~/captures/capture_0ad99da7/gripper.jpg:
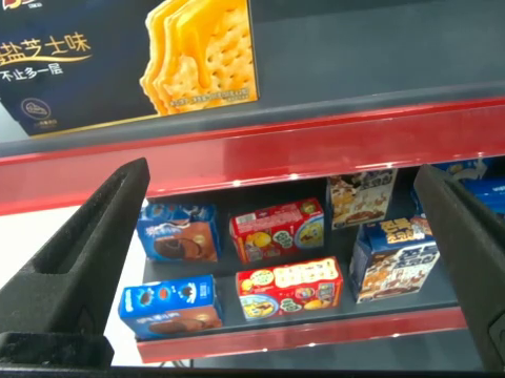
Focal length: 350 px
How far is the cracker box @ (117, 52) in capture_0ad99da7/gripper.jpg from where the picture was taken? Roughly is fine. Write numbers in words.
Two hundred millimetres.

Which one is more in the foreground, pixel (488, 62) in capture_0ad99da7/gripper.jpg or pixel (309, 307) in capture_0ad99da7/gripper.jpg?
Pixel (488, 62) in capture_0ad99da7/gripper.jpg.

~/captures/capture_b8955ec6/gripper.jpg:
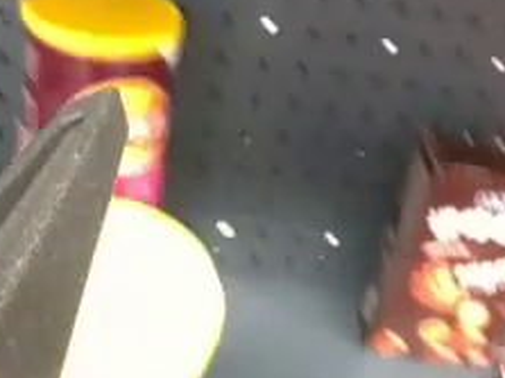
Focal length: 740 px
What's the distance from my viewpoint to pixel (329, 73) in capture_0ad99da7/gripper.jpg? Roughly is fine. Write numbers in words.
Two hundred forty-nine millimetres.

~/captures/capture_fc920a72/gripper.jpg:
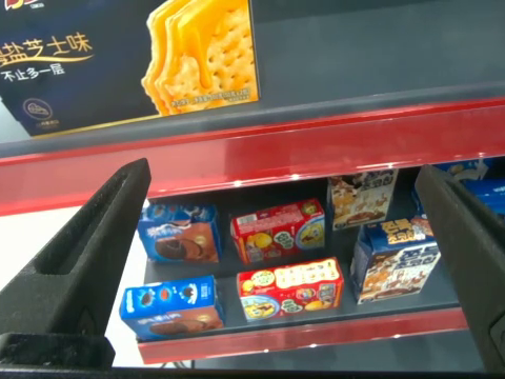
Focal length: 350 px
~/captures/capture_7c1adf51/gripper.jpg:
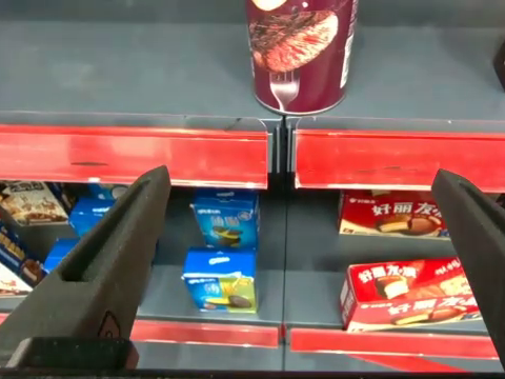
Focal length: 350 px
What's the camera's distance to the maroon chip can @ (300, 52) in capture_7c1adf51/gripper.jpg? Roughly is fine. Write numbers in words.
One hundred ninety-nine millimetres.

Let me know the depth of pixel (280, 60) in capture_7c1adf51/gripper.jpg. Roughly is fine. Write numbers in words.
Two hundred six millimetres.

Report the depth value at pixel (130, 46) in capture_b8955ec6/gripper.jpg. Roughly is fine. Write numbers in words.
Three hundred twenty-nine millimetres.

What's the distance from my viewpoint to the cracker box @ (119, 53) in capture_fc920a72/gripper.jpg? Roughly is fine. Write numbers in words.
Two hundred one millimetres.

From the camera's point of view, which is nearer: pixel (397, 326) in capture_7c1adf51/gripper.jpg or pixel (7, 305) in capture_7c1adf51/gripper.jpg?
Pixel (397, 326) in capture_7c1adf51/gripper.jpg.

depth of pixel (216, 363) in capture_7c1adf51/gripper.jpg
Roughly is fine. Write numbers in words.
Five hundred seventy-two millimetres.

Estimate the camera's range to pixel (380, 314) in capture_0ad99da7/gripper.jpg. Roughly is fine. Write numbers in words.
Five hundred three millimetres.

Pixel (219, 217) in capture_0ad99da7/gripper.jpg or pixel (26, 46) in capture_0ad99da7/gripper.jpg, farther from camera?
Pixel (219, 217) in capture_0ad99da7/gripper.jpg.

